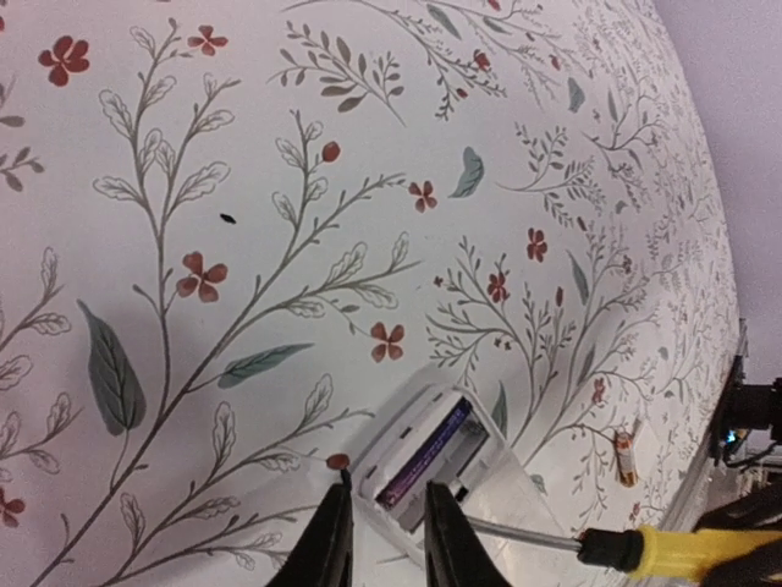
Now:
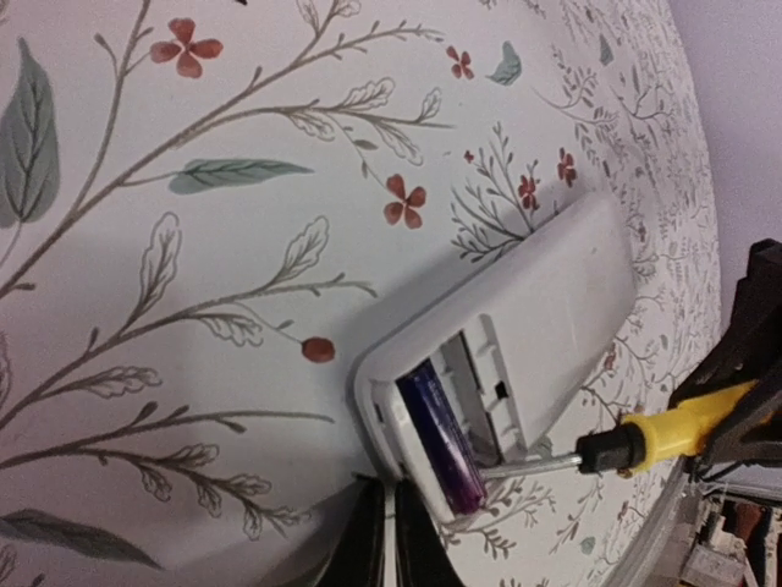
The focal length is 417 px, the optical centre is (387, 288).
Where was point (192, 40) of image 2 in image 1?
[204, 270]
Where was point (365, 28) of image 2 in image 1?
[335, 203]
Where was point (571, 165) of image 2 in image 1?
[541, 240]
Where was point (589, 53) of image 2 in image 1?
[557, 108]
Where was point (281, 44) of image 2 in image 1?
[270, 249]
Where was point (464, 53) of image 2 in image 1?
[426, 182]
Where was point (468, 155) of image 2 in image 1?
[438, 280]
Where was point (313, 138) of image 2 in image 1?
[309, 319]
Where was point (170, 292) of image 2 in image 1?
[235, 450]
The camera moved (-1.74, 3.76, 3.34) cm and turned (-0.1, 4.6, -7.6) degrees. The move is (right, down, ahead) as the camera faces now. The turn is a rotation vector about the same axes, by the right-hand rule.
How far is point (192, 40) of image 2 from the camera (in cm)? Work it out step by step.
In image 1: (204, 270)
Lens distortion: too large to triangulate
Depth: about 6.8 cm
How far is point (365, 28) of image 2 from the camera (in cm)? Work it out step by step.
In image 1: (335, 203)
Lens distortion: too large to triangulate
Depth: about 9.4 cm
